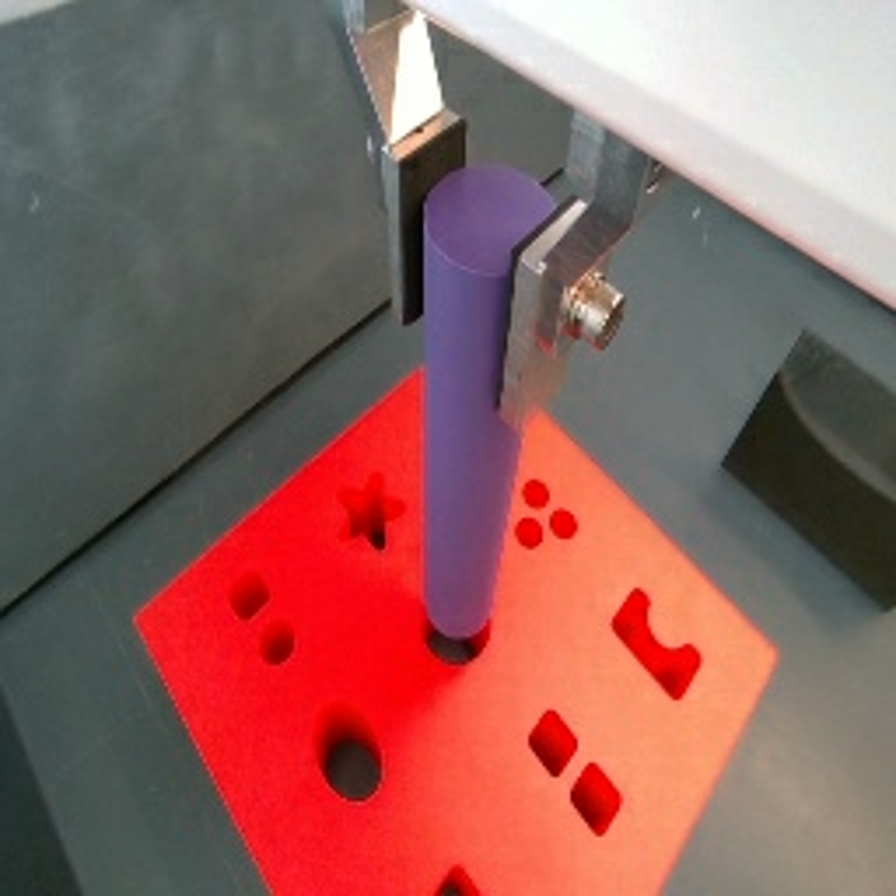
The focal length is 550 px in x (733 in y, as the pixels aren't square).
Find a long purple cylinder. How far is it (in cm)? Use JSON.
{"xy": [474, 222], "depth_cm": 13.3}
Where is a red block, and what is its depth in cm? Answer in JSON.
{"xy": [610, 687], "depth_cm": 26.2}
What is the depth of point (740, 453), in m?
0.38
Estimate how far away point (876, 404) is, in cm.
38.8
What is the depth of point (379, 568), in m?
0.28
